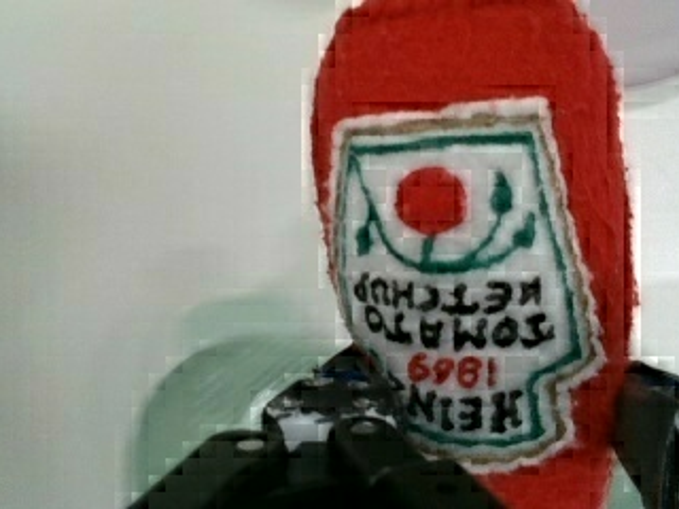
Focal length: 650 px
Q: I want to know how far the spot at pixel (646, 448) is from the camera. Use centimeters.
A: Around 13.4 cm.
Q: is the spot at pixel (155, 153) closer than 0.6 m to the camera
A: Yep.
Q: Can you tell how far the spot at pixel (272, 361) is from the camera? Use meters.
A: Around 0.429 m.
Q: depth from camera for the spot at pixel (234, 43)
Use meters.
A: Around 0.443 m.
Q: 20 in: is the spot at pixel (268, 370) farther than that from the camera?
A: Nope.
